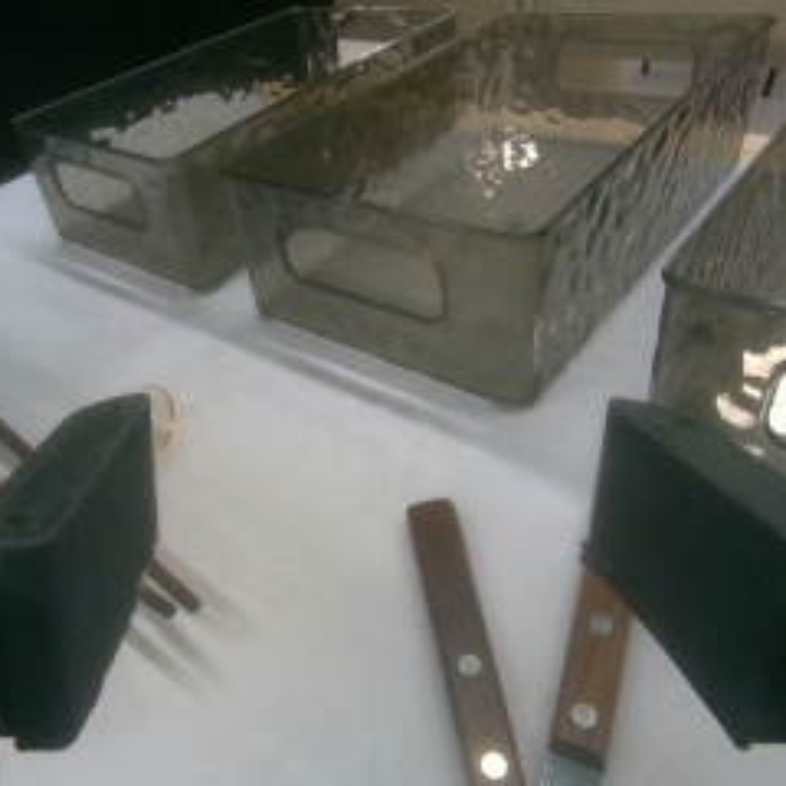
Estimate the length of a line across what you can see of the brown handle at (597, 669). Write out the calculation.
True size ≈ 1.4 cm
Edges: (563, 663), (621, 674)
Size in pixels = √((621 − 563)² + (674 − 663)²) = 59 px
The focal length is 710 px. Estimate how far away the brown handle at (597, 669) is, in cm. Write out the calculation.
Distance from the camera = focal length × true size / size in pixels = 710 × 1.4 / 59 = 16.8 cm
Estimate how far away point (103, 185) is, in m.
0.387
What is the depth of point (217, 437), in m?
0.295
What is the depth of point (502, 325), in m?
0.256
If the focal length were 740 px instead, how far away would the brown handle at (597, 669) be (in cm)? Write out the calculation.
Distance from the camera = focal length × true size / size in pixels = 740 × 1.4 / 59 = 17.6 cm
